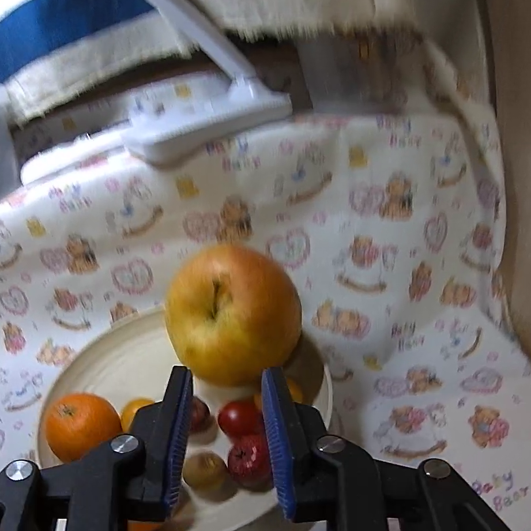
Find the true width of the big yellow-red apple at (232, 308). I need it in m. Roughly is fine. 0.08 meters
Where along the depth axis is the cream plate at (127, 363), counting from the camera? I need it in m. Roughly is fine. 0.28 meters
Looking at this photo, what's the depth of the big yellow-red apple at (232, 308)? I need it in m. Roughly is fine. 0.19 meters
